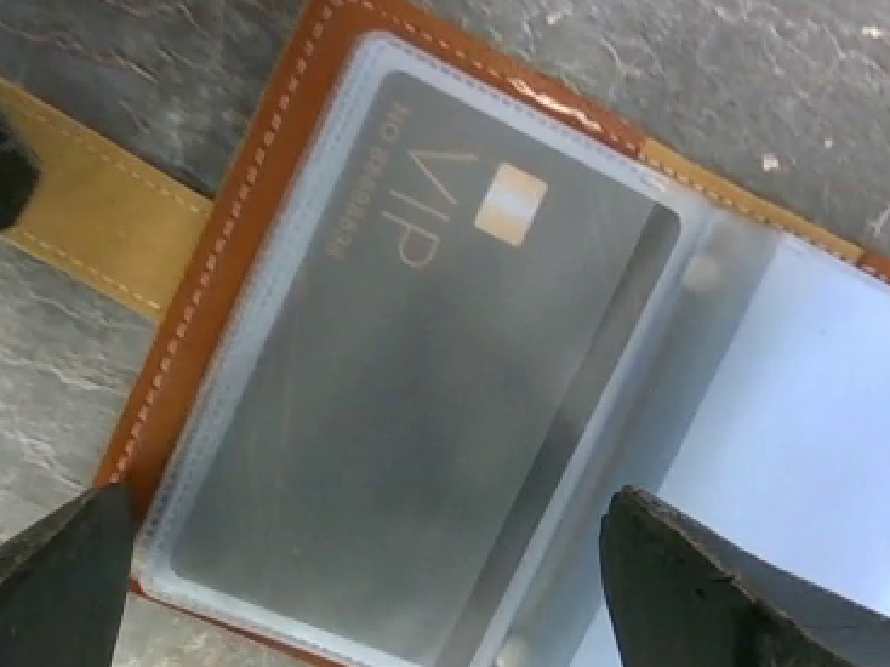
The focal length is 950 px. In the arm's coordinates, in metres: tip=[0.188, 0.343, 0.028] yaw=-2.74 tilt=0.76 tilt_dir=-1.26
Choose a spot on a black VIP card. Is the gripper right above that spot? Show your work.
Black VIP card: at (481, 272)
Going straight down, the gripper lands at: (358, 497)
Offset right in the image: about 0.020 m
Offset up in the image: about 0.036 m
Image right, in the arm's axes = (cos(yaw), sin(yaw)) = (cos(-2.74), sin(-2.74)) = (-0.920, -0.391)
Image up, in the arm's axes = (-sin(yaw), cos(yaw)) = (0.391, -0.920)
Move = offset right * image right + offset up * image up = 0.020 * (-0.920, -0.391) + 0.036 * (0.391, -0.920) = (-0.004, -0.041) m
Target = tip + move = (0.188, 0.343) + (-0.004, -0.041) = (0.184, 0.302) m
Length of the move = sqrt((-0.004)^2 + (-0.041)^2) = 0.041 m
Lined up (within 0.02 m)? 0.041 >= 0.02, so no
